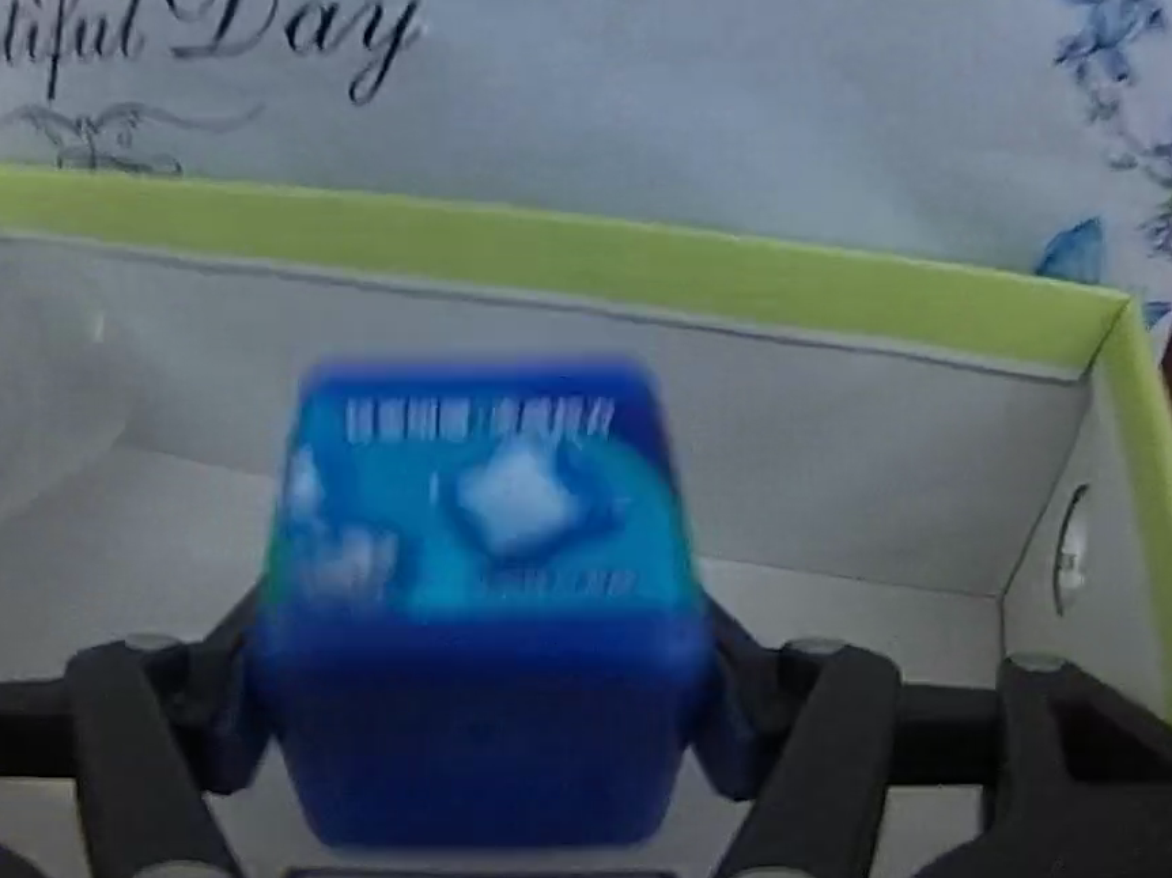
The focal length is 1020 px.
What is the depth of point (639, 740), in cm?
10.4
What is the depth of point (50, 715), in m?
0.082
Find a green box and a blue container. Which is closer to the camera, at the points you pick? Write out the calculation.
Green box: at (1140, 453), depth: about 13.5 cm
Blue container: at (473, 601), depth: about 10.0 cm
Depths: 10.0 < 13.5
Closer to the camera: blue container
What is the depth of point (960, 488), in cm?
18.9
